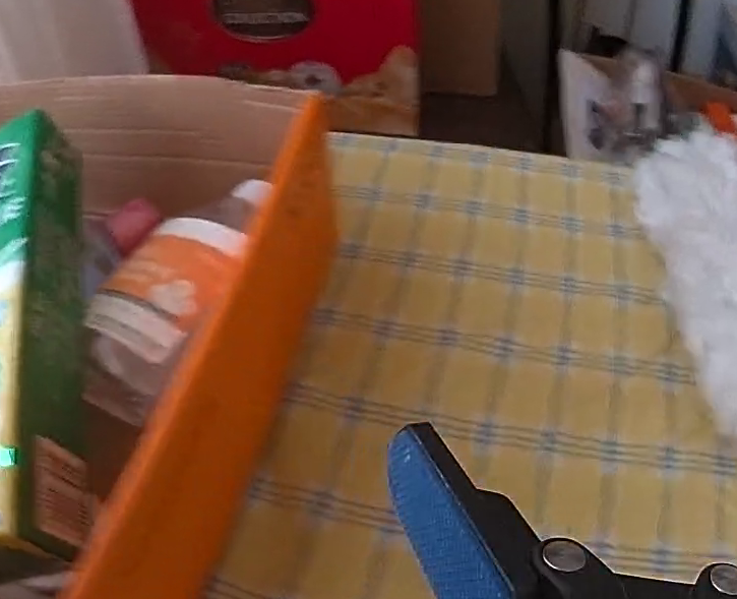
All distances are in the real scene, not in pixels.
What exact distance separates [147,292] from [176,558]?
0.12 meters

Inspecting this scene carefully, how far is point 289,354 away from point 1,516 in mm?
146

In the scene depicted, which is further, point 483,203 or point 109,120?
point 483,203

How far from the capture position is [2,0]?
0.41 meters

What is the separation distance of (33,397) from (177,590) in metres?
0.08

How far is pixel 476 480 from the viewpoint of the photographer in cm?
24.9

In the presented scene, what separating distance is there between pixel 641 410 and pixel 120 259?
26.8 centimetres

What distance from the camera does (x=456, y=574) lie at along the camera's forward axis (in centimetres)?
8.8

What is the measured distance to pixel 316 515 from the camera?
9.38 inches

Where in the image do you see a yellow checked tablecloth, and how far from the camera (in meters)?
(514, 356), 0.289 meters

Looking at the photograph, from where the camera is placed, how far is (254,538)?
0.23 metres

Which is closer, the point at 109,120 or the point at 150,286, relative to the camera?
the point at 150,286

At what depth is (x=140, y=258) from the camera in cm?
27.2

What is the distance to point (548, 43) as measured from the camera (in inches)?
34.36

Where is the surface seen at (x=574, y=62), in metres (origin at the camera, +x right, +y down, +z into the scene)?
(0.260, -0.268, 0.683)

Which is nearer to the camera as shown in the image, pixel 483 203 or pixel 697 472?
pixel 697 472

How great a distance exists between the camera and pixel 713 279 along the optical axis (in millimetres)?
249

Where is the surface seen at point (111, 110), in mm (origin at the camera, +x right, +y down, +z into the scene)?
(-138, -105, 310)
